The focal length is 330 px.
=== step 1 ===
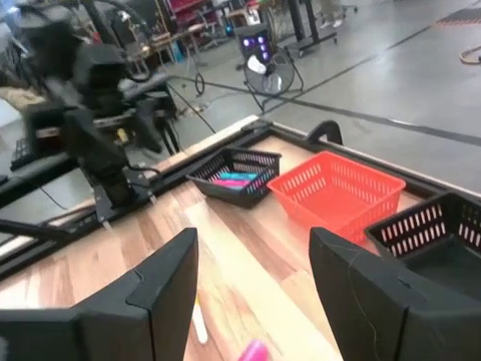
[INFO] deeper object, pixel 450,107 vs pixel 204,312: Pixel 450,107.
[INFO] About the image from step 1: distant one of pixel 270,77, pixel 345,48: Pixel 345,48.
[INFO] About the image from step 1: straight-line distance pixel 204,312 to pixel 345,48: 4.32 m.
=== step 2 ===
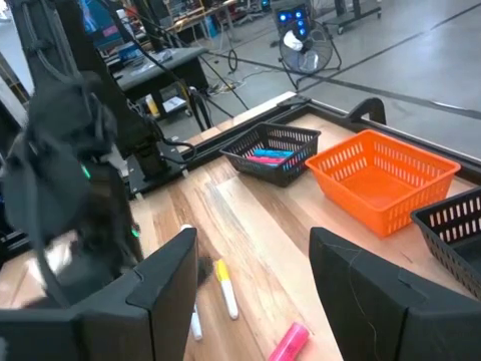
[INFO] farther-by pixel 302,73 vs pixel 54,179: 3.14 m.
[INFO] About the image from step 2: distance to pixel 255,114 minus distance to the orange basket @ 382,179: 0.33 m.
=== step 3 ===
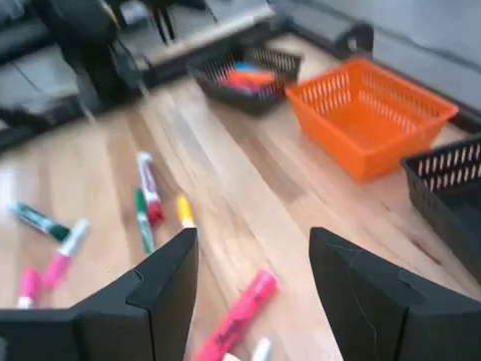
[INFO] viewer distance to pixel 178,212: 0.37 m.
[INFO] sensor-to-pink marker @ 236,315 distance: 0.27 m.
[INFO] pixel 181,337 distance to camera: 0.08 m.
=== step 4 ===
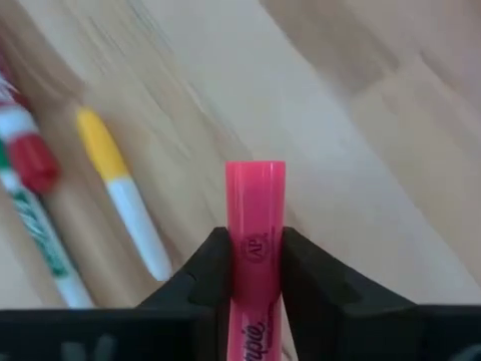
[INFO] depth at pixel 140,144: 0.15 m.
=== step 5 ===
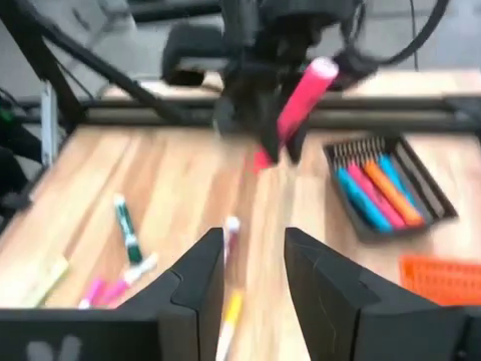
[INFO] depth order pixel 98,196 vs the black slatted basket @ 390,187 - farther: Pixel 98,196.
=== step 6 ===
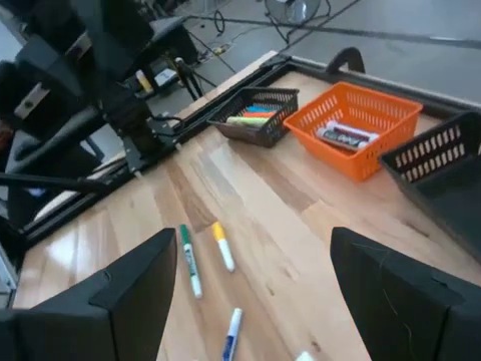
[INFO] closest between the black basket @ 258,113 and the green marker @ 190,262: The green marker.
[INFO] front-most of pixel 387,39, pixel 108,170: Pixel 108,170.
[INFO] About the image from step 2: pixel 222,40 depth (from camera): 4.70 m.
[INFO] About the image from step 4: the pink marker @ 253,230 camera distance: 0.09 m.
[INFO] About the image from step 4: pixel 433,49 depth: 0.14 m.
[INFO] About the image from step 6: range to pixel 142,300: 0.07 m.
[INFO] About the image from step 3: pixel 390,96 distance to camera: 0.39 m.
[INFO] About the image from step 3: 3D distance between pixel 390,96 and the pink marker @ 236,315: 0.30 m.
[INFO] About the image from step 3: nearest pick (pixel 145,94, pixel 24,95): Pixel 145,94.
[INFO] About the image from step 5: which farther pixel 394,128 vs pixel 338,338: Pixel 394,128.
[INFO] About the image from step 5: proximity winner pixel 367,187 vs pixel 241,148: Pixel 367,187.
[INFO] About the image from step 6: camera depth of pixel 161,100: 3.37 m.
